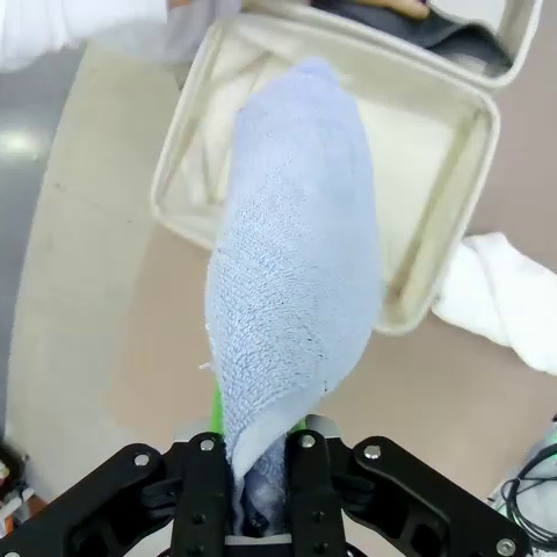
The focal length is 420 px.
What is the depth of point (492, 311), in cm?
36.6
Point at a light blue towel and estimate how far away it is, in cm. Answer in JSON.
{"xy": [295, 280], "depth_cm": 13.4}
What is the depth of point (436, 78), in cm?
29.2
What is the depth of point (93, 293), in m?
1.698
